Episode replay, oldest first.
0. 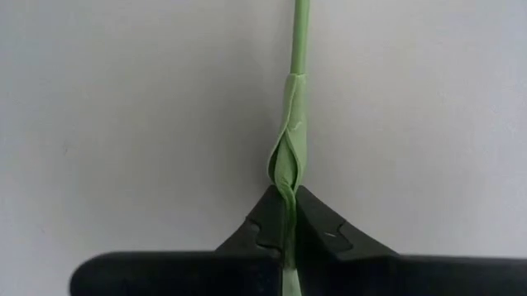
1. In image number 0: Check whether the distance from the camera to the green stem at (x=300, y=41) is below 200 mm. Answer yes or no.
Yes.
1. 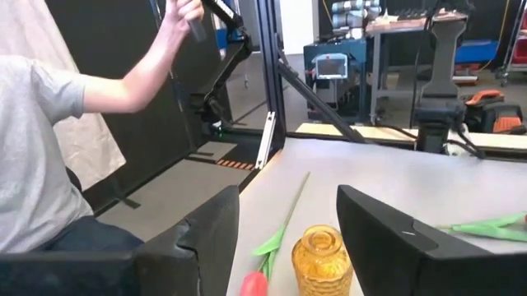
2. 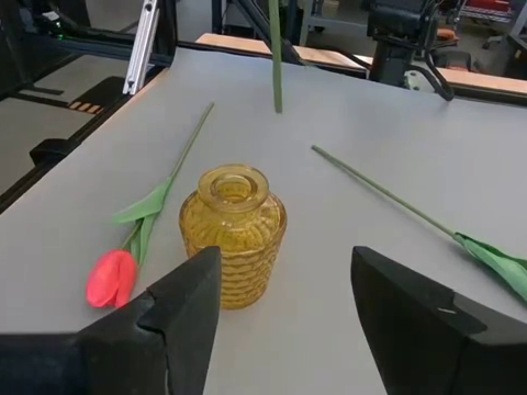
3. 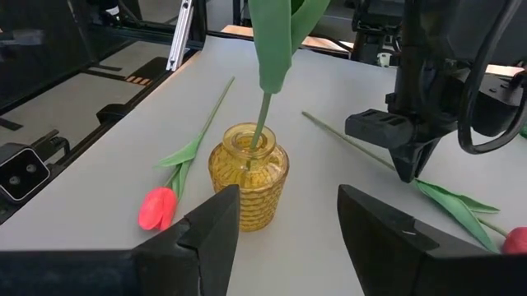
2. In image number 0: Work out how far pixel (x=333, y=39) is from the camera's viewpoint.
About 89 mm from the camera.
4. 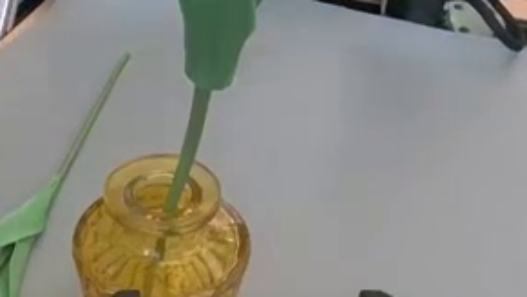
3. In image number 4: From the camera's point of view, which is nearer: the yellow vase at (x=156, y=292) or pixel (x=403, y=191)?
The yellow vase at (x=156, y=292), I think.
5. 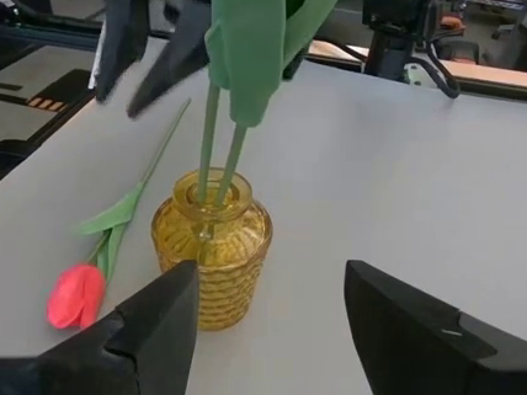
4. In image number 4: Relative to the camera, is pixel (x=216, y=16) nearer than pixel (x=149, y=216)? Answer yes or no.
Yes.
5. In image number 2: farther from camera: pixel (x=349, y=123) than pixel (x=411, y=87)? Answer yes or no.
No.
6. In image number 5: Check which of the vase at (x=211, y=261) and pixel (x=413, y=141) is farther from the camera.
It's pixel (x=413, y=141).
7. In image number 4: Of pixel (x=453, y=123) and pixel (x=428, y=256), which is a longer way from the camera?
Pixel (x=453, y=123), by depth.
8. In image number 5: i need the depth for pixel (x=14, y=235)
Depth: 306 mm.
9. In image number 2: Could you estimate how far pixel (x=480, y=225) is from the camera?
The camera is 358 mm from pixel (x=480, y=225).
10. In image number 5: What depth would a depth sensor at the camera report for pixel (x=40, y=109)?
I'd say 1953 mm.
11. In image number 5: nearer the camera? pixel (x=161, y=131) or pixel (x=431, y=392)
Pixel (x=431, y=392) is closest.
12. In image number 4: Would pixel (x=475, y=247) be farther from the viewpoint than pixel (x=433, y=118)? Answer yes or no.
No.
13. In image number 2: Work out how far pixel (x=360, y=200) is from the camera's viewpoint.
It's 374 mm away.
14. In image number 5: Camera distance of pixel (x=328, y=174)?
It's 413 mm away.
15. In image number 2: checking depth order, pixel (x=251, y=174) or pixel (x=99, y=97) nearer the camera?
Pixel (x=251, y=174), it seems.
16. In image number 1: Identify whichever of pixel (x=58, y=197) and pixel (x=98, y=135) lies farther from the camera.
The more distant is pixel (x=98, y=135).
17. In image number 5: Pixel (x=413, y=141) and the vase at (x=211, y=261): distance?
I get 345 mm.
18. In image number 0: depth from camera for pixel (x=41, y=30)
I'd estimate 89 mm.
